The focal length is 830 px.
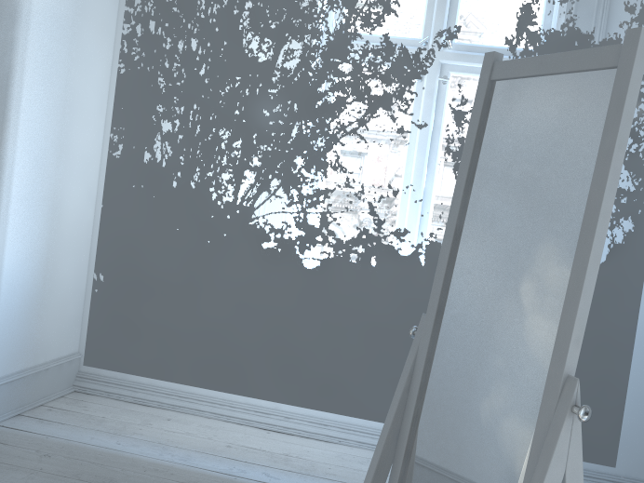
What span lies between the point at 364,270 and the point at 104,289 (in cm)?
109

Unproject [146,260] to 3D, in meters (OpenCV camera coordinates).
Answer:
(-0.71, 0.08, 3.39)

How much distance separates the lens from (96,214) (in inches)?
158

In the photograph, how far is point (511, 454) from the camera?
4.86 feet

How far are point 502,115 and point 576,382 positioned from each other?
61 centimetres

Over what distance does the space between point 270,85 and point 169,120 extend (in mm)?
442

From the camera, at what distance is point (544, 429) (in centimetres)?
139

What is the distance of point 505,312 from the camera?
158 centimetres

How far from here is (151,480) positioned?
3040mm

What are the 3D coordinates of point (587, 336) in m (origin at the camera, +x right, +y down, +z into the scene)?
(0.97, 0.35, 2.98)

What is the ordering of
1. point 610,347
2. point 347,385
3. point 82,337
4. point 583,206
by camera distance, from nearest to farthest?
1. point 583,206
2. point 610,347
3. point 347,385
4. point 82,337

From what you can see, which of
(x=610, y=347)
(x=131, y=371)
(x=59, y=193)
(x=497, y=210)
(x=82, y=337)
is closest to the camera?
(x=497, y=210)

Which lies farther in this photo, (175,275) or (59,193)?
(59,193)

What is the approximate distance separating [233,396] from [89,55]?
66.8 inches

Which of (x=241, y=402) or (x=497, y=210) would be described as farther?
(x=241, y=402)

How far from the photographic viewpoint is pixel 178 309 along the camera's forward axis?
11.0 feet

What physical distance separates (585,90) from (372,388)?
6.31 ft

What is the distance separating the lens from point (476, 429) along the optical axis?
1.60 meters

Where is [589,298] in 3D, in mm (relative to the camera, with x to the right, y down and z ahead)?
(452, 96, 1379)

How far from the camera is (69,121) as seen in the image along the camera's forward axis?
368 centimetres

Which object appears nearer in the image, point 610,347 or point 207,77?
point 610,347

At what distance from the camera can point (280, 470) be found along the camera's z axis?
3.30 metres

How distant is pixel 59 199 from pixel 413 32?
1.76 metres
